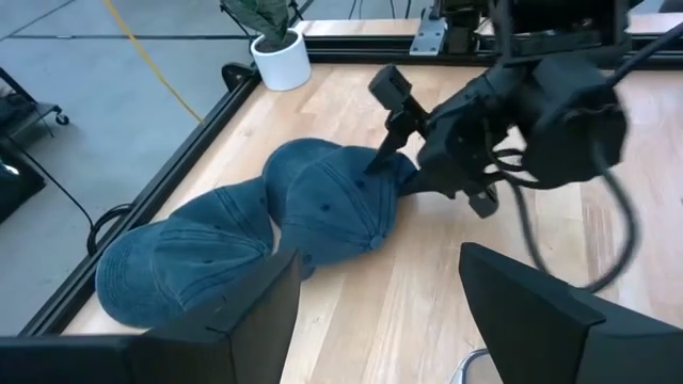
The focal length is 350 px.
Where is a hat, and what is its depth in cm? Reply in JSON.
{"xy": [172, 265], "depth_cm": 35.5}
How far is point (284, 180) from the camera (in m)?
0.395
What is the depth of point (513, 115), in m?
0.268
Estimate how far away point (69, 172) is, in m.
2.088
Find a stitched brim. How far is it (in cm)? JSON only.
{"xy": [133, 302], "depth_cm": 36.5}
